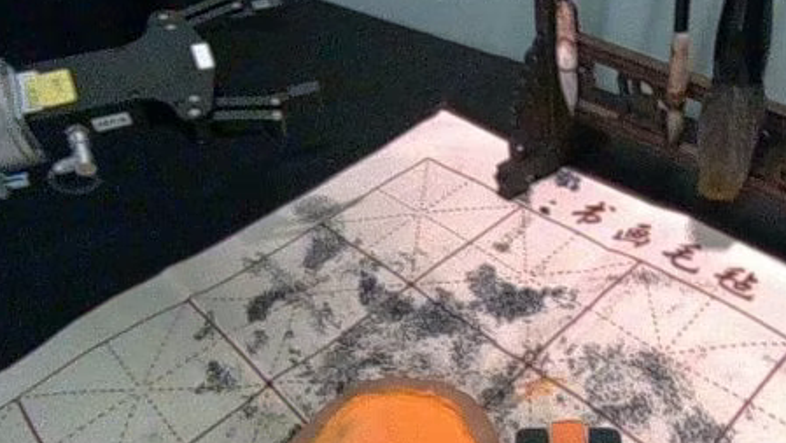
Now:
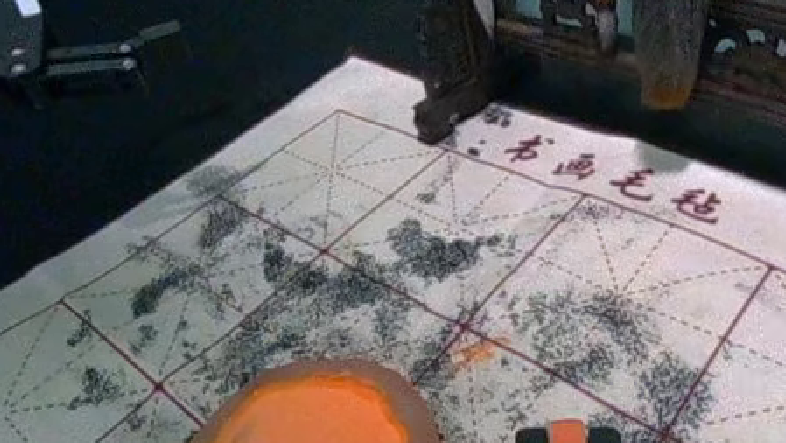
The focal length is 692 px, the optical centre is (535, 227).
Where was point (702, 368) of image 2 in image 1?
[727, 424]
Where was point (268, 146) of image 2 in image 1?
[365, 184]
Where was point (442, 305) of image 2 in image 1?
[509, 344]
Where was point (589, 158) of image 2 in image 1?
[645, 228]
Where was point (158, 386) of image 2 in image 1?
[268, 383]
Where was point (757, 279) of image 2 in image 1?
[782, 353]
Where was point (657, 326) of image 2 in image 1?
[692, 384]
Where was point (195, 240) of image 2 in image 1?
[301, 261]
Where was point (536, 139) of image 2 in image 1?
[600, 205]
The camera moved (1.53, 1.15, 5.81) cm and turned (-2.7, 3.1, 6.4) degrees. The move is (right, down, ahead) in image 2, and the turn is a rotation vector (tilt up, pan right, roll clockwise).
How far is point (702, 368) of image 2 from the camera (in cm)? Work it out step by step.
In image 1: (727, 424)
Lens distortion: small
With the camera's turn undone = (727, 424) rotated by (2.7, -3.1, -6.4) degrees = (704, 367)
Shift in x = 704 - 702 = 2 px, too small to triangulate
Estimated depth ≈ 27.4 cm
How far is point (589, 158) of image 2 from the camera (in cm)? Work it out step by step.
In image 1: (645, 228)
Lens distortion: small
With the camera's turn undone = (645, 228) rotated by (2.7, -3.1, -6.4) degrees = (605, 185)
Shift in y = 185 - 158 = 27 px
Pixels from centre = 185 - 227 = -42 px
Depth = (focal length × move down - pixels from centre × move ahead) / shift = (692 × 1.15 - (-42) × 5.81) / 27 = (795.8 - (-244.02)) / 27 = 1039.82 / 27 = 38.5 cm
